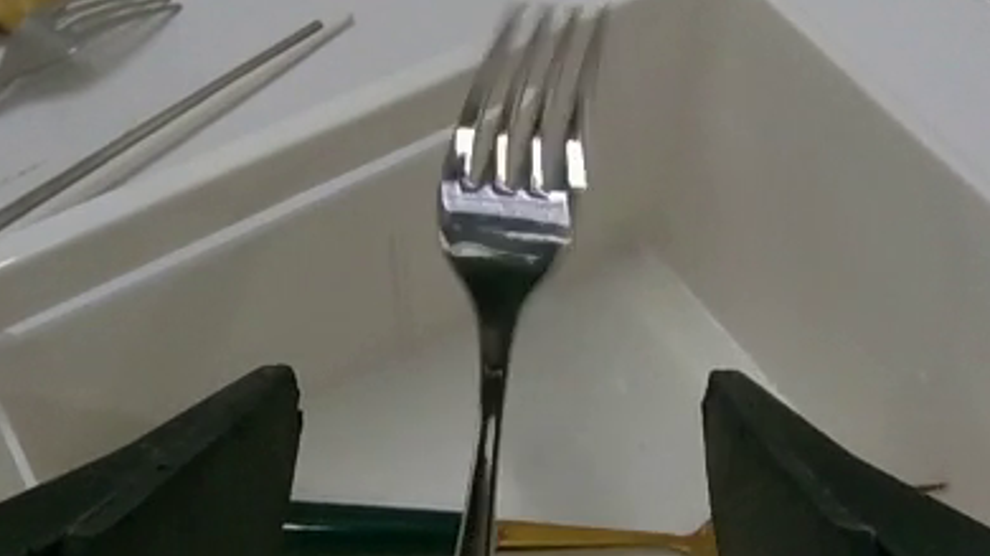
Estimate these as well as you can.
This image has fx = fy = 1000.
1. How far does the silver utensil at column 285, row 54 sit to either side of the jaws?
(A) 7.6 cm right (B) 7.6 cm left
B
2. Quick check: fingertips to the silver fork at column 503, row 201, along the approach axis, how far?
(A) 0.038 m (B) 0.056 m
A
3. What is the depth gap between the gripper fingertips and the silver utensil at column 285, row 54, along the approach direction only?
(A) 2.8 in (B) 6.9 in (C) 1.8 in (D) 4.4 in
B
